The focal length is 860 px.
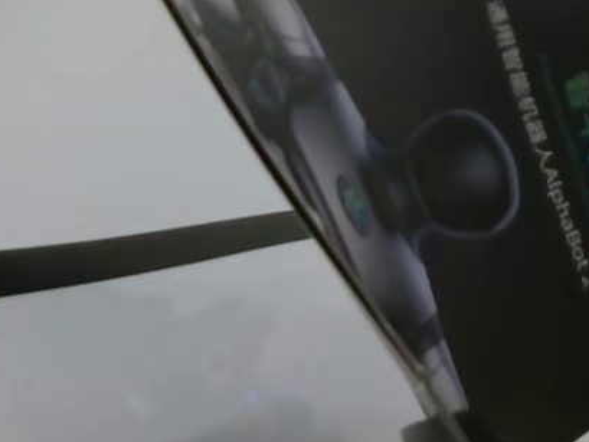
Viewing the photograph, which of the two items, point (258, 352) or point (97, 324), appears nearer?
point (97, 324)

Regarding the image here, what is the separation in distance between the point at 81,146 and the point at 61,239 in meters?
0.040

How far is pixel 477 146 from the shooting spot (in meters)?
0.220

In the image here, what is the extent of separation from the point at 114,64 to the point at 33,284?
0.101 meters

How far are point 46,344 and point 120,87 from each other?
0.112 m

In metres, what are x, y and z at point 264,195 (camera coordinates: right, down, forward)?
(-0.013, -0.011, 0.383)

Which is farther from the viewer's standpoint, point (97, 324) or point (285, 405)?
point (285, 405)

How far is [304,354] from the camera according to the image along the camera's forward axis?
363mm

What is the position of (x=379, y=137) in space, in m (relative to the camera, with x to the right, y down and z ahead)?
(0.019, -0.019, 0.200)

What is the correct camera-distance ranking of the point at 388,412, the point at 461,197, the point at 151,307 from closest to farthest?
the point at 461,197
the point at 151,307
the point at 388,412

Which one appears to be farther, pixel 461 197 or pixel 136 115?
pixel 136 115

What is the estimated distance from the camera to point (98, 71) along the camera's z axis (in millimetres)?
326

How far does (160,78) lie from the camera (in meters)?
0.353

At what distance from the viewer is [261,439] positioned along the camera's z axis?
319 mm

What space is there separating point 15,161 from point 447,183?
14.8cm

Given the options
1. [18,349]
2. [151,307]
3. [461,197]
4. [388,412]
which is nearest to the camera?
[461,197]

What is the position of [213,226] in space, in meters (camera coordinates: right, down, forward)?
(-0.033, 0.002, 0.356)

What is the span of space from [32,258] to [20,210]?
0.016 metres

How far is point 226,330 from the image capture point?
334 millimetres

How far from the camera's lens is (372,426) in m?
0.375

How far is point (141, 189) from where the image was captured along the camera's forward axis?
1.073 ft

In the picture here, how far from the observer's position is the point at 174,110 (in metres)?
0.354

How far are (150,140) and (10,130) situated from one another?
64 mm
